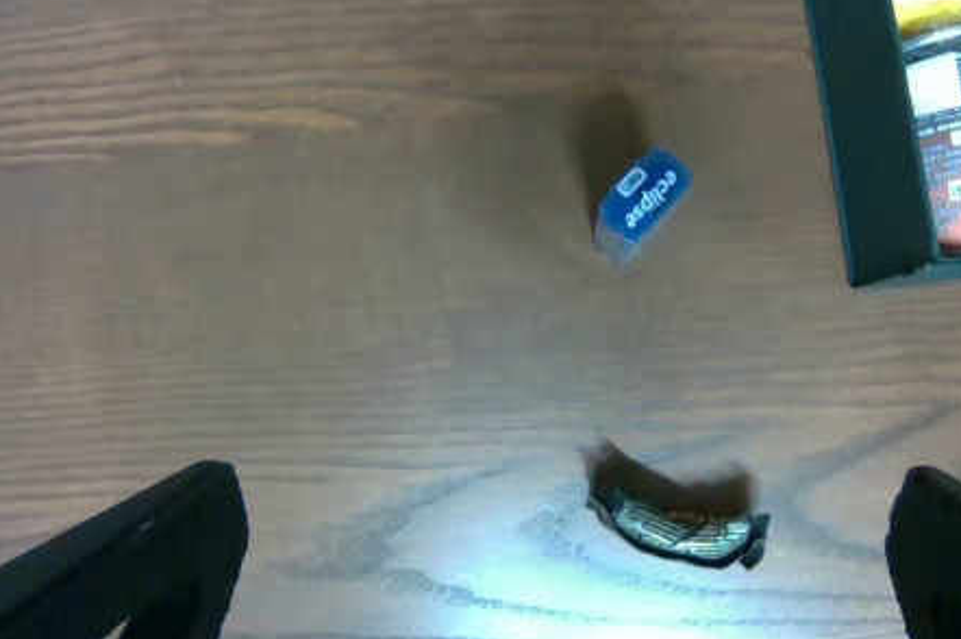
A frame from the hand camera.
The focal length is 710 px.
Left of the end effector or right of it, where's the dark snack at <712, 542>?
right
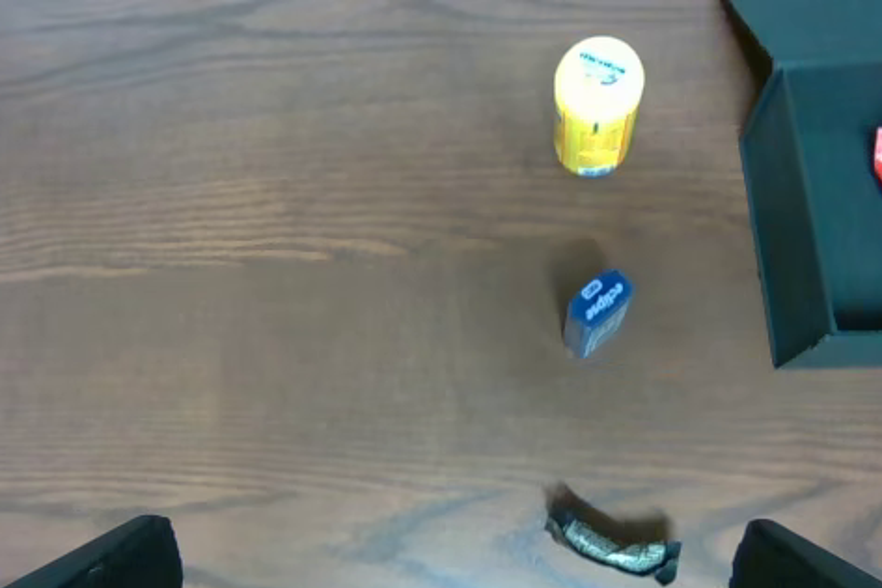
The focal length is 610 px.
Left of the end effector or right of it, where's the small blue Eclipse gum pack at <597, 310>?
right
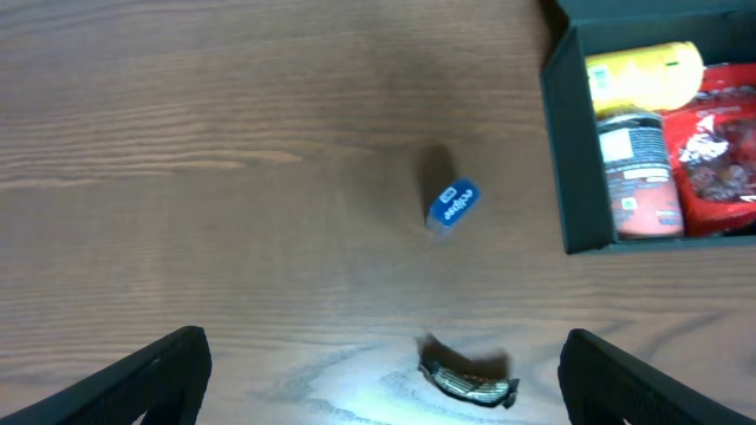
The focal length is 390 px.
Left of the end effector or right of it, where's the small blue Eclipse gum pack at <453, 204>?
right
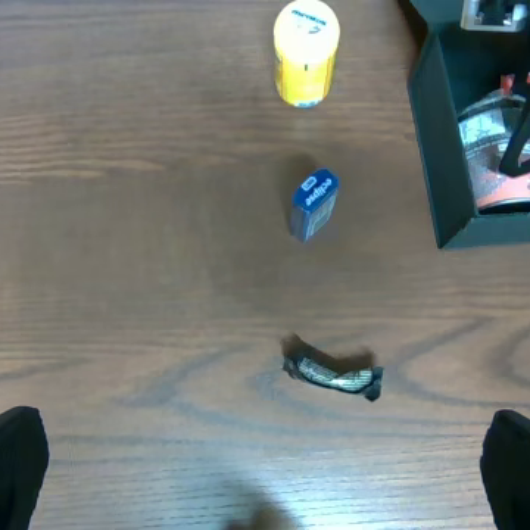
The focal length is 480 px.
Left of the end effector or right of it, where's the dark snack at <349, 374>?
right
